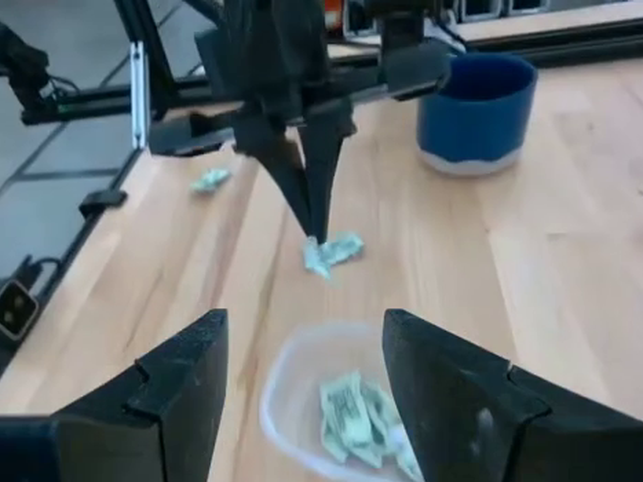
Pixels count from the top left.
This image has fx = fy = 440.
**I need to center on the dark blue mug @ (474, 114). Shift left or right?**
right

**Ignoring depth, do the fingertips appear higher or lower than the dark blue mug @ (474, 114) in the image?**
lower

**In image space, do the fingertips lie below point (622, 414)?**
no

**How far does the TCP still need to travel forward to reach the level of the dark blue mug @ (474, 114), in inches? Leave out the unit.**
12.6

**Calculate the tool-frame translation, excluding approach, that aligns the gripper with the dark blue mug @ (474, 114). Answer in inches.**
7.1 right, then 1.3 up

